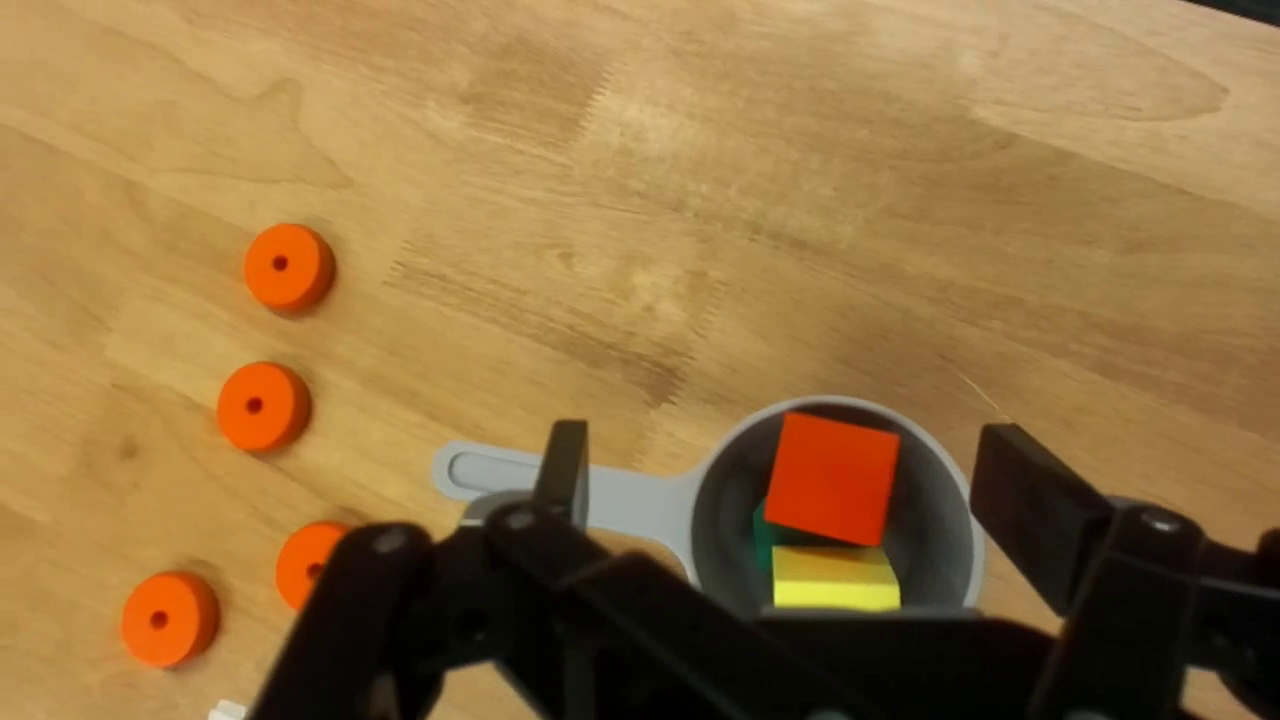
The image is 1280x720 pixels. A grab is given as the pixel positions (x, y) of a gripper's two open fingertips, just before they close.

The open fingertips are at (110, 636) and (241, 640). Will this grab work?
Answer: Yes

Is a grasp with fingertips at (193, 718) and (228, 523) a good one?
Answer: No

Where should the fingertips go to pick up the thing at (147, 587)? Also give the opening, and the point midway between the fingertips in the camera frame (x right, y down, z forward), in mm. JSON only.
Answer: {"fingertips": [[167, 545], [187, 688]], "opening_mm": 59, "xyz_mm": [-193, 104, 304]}

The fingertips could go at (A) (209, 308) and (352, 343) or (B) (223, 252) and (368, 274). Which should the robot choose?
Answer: B

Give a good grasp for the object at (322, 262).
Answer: [[265, 330], [322, 208]]

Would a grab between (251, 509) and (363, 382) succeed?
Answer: No

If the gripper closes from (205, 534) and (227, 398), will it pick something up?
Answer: No

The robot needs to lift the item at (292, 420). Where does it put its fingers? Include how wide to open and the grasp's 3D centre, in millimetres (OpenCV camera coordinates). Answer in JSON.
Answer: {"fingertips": [[257, 474], [281, 340]], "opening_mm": 57, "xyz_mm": [-158, 18, 310]}

